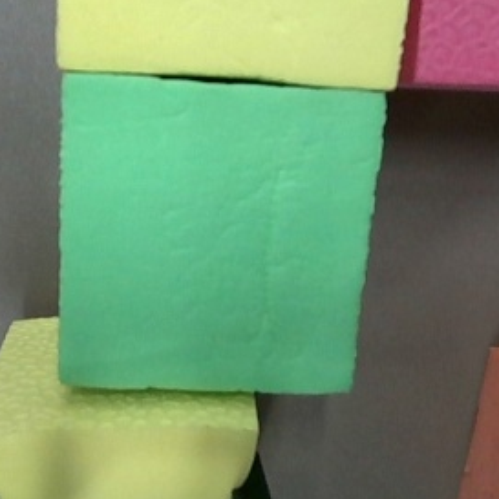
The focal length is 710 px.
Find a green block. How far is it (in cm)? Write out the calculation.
Pixel: (218, 200)
Edges: (206, 388), (225, 83)
Apparent size = √((225 - 206)² + (388 - 83)²) = 306 px
Real size ≈ 5.8 cm
Depth = focal length · real size / apparent size = 710 · 5.8 / 306 = 13.5 cm
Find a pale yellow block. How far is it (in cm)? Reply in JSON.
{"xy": [112, 483], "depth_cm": 13.1}
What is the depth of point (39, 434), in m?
0.13
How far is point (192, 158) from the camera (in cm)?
12.9
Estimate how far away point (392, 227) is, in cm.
19.6
